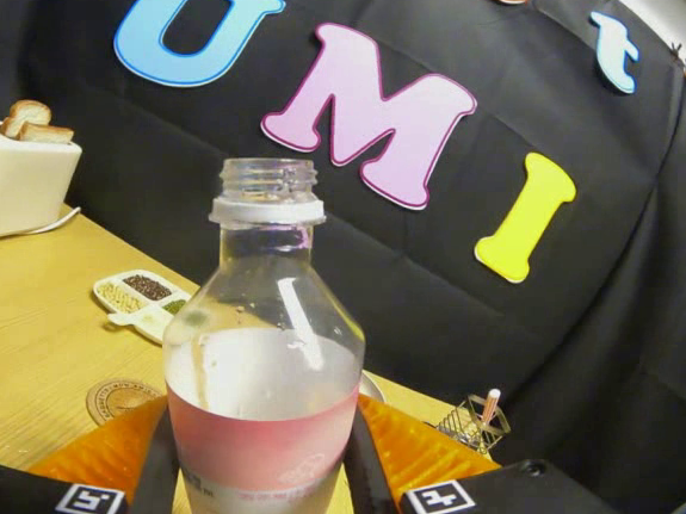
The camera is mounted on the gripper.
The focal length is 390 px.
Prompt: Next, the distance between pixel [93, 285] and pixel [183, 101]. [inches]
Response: 16.8 inches

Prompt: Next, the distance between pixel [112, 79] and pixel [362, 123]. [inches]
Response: 20.2 inches

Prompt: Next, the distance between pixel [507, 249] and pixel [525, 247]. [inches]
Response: 1.8 inches

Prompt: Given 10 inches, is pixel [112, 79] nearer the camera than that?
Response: no

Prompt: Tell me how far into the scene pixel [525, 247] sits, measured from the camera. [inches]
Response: 30.2 inches

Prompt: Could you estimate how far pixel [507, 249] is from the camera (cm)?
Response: 76.4 centimeters

